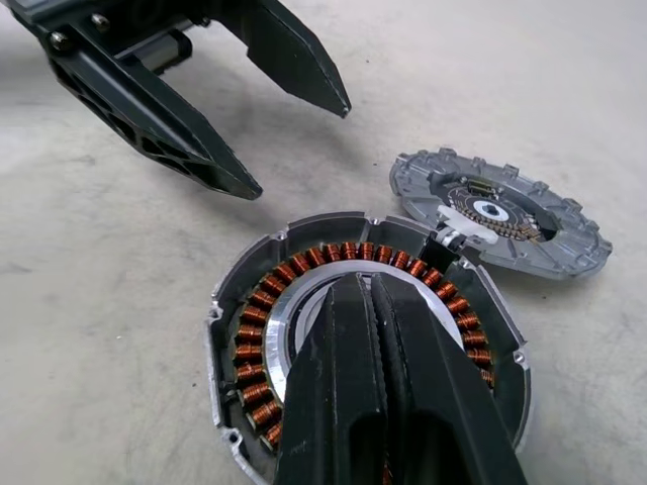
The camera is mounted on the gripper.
Question: The surface at (544, 217) is how far from the camera?
A: 274 mm
B: 450 mm
C: 167 mm
Answer: C

Question: is the surface at (108, 253) nearer to camera compared to the surface at (191, 448)
A: No
B: Yes
Answer: A

Question: Could you check which is nearer to the camera, the surface at (369, 82) or the surface at (380, 182)?
A: the surface at (369, 82)
B: the surface at (380, 182)
Answer: B

